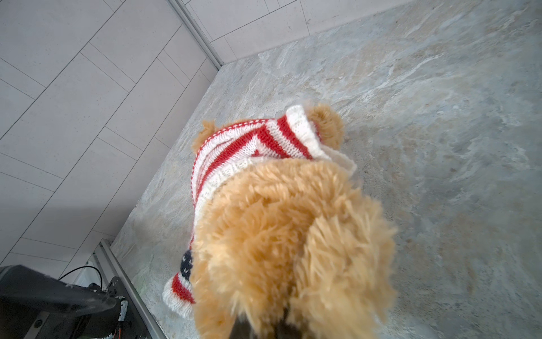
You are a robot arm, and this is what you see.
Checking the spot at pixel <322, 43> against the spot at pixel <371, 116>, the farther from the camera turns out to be the spot at pixel <322, 43>.
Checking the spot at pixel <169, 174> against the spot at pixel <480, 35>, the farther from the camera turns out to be the spot at pixel <169, 174>.
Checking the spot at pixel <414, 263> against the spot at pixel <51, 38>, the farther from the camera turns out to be the spot at pixel <51, 38>.
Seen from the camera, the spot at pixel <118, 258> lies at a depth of 51 cm.
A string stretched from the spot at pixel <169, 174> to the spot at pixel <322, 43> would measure 53 cm.
